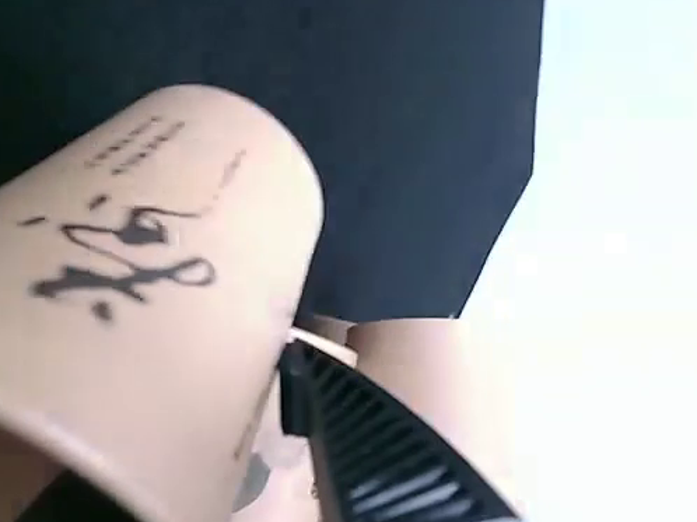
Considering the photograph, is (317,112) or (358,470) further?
(317,112)

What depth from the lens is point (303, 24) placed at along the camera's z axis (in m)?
0.21

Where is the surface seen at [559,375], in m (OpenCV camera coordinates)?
(0.199, 0.109, 0.620)

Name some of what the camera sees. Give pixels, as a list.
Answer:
- paper cup [132,262]

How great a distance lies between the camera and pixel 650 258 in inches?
24.24

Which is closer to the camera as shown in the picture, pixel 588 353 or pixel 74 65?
pixel 74 65

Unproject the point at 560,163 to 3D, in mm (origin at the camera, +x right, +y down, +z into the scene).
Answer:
(208, -96, 642)

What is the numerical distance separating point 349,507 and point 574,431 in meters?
0.57

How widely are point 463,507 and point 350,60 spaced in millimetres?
189

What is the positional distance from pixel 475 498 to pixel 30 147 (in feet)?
0.38

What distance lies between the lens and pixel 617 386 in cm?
60.7

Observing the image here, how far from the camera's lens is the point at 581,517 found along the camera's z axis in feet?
1.97

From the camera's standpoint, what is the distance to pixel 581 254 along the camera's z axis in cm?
62.9

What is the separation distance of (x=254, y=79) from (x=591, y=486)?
0.55 meters

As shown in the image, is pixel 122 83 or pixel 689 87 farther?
pixel 689 87

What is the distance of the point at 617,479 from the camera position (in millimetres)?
597

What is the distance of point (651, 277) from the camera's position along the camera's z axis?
61.3 cm

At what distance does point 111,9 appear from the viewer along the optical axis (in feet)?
0.46
